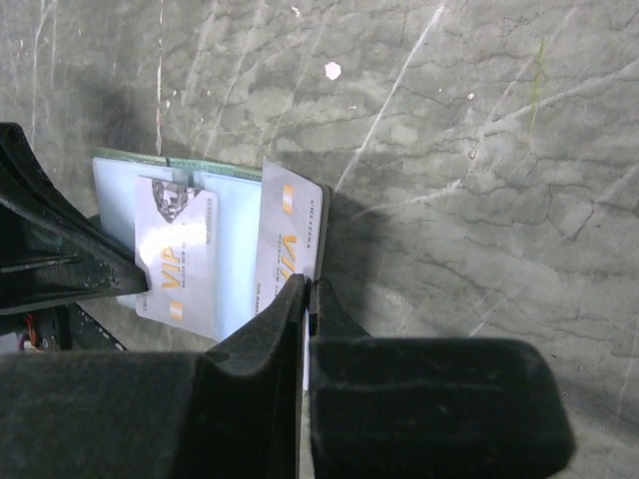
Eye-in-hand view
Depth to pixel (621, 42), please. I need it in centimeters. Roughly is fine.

10 cm

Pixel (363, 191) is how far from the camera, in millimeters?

155 mm

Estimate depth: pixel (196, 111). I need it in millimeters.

205 mm

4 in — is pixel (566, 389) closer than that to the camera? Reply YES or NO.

NO

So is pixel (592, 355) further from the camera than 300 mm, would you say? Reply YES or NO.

NO

